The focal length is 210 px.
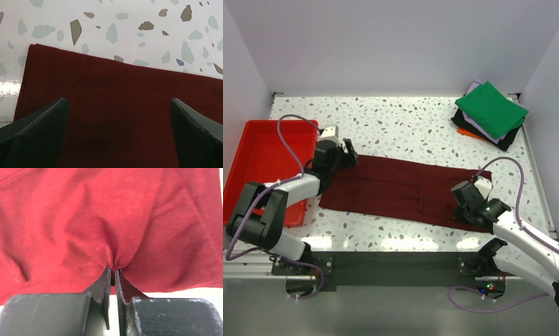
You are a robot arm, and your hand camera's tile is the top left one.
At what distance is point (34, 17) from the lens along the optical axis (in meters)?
0.204

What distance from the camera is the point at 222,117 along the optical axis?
22.7cm

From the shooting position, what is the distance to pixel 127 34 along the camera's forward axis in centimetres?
22.2

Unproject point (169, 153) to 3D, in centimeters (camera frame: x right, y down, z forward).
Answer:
(5.9, 7.1, 21.4)

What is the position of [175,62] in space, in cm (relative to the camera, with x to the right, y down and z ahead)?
(7.3, -2.5, 23.1)

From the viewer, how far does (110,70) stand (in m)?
0.211

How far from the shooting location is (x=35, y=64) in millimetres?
197

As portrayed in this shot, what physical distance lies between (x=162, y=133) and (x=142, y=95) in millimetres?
45

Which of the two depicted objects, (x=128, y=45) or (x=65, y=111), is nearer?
(x=65, y=111)

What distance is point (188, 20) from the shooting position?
241 mm

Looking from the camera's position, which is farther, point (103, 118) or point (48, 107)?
point (103, 118)

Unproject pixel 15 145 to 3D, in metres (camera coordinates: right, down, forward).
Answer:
(-0.036, 0.023, 0.083)

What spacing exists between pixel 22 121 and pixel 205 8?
246 millimetres

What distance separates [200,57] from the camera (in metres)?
0.239

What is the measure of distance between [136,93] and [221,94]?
100 millimetres

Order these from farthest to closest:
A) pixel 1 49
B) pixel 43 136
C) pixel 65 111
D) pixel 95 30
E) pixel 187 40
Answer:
pixel 187 40 → pixel 95 30 → pixel 1 49 → pixel 65 111 → pixel 43 136

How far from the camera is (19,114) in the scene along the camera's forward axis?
190 millimetres

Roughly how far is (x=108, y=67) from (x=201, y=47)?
4.70 inches

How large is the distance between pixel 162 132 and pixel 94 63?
99 mm

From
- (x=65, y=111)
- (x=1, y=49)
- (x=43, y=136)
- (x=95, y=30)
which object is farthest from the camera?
(x=95, y=30)

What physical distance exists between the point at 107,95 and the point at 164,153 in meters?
0.083

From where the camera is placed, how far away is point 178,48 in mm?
234

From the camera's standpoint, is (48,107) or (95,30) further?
(95,30)
